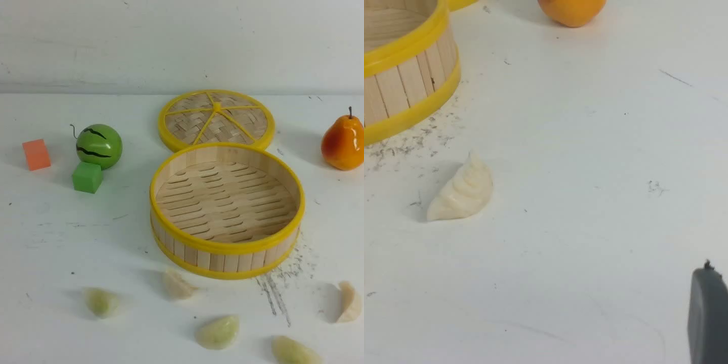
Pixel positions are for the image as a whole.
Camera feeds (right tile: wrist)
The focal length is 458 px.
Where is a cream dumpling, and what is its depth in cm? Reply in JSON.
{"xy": [463, 193], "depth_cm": 29.6}
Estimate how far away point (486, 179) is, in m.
0.308
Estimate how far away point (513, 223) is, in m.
0.293
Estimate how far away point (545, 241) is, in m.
0.281
